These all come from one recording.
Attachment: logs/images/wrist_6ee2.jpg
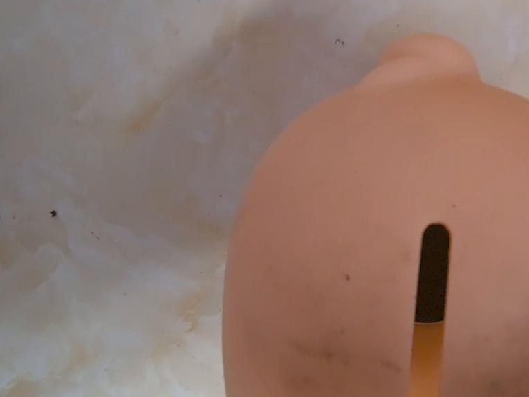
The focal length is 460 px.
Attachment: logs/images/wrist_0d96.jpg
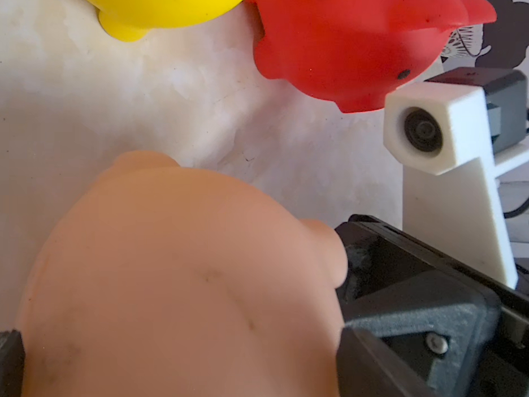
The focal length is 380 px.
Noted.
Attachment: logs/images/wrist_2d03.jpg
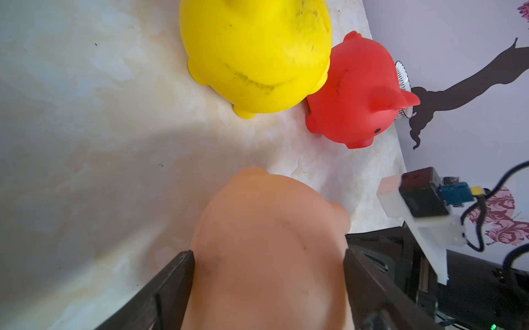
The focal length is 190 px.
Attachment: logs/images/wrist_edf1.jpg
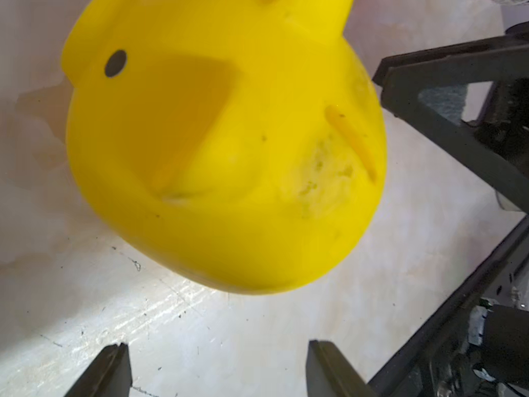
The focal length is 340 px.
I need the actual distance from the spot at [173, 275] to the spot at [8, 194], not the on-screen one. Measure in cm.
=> about 8.3 centimeters
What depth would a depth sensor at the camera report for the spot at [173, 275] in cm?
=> about 17.2 centimeters
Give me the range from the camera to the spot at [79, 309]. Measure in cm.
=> about 14.2 centimeters
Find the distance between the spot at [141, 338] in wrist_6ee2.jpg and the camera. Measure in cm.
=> about 21.0 centimeters
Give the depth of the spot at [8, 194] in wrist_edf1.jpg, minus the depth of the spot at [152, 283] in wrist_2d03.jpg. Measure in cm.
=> 5.2 centimeters
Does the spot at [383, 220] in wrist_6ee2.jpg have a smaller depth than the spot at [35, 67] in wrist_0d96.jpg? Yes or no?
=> yes
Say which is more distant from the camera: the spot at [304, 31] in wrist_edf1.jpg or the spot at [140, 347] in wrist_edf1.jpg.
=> the spot at [140, 347] in wrist_edf1.jpg
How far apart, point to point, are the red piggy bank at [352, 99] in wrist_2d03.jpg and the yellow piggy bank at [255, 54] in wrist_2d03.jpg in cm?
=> about 13.3 centimeters
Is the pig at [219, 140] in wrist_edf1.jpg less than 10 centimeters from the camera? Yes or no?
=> yes
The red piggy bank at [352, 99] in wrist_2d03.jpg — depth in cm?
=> about 19.9 centimeters
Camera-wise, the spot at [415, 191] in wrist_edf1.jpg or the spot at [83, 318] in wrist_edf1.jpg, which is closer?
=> the spot at [83, 318] in wrist_edf1.jpg
